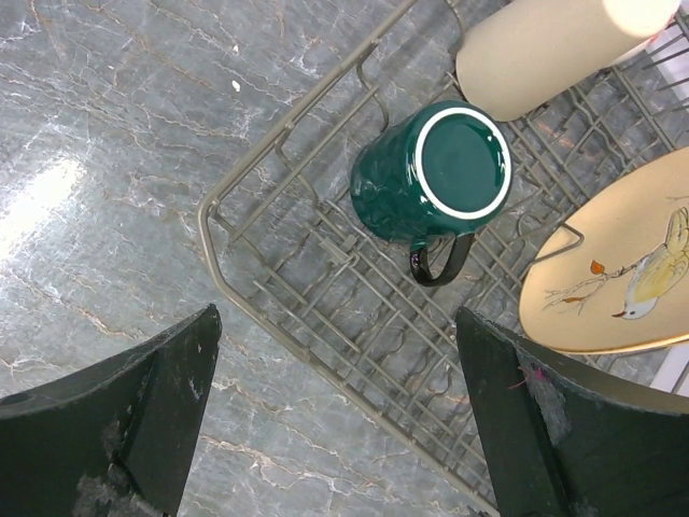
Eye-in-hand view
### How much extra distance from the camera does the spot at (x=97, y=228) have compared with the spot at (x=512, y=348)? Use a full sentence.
The spot at (x=97, y=228) sits deeper in the scene than the spot at (x=512, y=348), by 6.8 inches.

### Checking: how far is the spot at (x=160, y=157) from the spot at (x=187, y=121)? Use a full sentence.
From the spot at (x=160, y=157) to the spot at (x=187, y=121) it is 1.3 inches.

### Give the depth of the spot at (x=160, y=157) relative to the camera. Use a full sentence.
From where the picture was taken, the spot at (x=160, y=157) is about 11.3 inches away.

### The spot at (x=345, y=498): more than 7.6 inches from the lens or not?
Yes.

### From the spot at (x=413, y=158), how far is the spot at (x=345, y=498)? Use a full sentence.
The actual distance between the spot at (x=413, y=158) and the spot at (x=345, y=498) is close to 10.5 inches.

